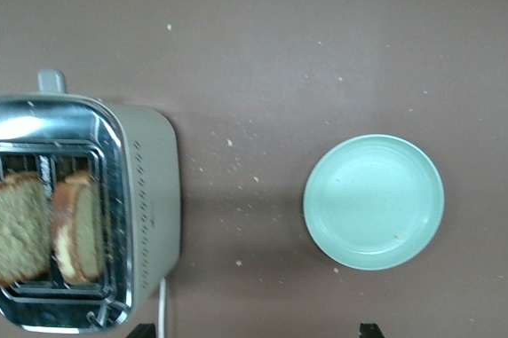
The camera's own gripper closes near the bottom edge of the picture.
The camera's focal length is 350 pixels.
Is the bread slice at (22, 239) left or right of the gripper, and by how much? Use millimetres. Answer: 246 left
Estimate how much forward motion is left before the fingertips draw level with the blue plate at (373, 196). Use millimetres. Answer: 350
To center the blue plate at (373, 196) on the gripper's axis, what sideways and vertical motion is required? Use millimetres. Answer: 147 right and 38 up
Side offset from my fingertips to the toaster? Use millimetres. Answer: 207 left
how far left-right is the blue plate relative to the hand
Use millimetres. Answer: 147 right
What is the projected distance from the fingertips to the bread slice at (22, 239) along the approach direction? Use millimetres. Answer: 175
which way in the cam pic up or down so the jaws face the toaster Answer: up
